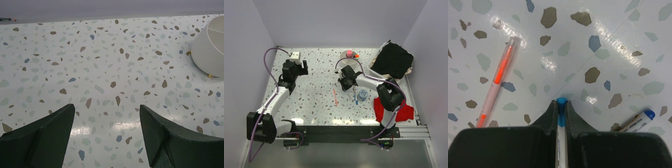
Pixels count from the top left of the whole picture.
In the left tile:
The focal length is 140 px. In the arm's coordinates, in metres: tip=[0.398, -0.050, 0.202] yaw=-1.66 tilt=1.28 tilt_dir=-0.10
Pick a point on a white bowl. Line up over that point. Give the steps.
White bowl: at (210, 49)
Going straight down, the gripper lands at: (108, 129)
Gap right in the image ≈ 0.242 m
Gap up in the image ≈ 0.172 m
Image right, in the arm's axes = (cos(yaw), sin(yaw)) = (cos(-1.66), sin(-1.66)) = (-0.089, -0.996)
Image up, in the arm's axes = (-sin(yaw), cos(yaw)) = (0.996, -0.089)
Move = gap right · image right + gap up · image up = 0.242 · (-0.089, -0.996) + 0.172 · (0.996, -0.089) = (0.150, -0.256) m
Target = tip + move = (0.398, -0.050) + (0.150, -0.256) = (0.548, -0.306) m
Length of the move = √(0.150² + (-0.256)²) = 0.297 m
Lined up before moving (within 0.02 m)? 0.297 ≥ 0.02, so no
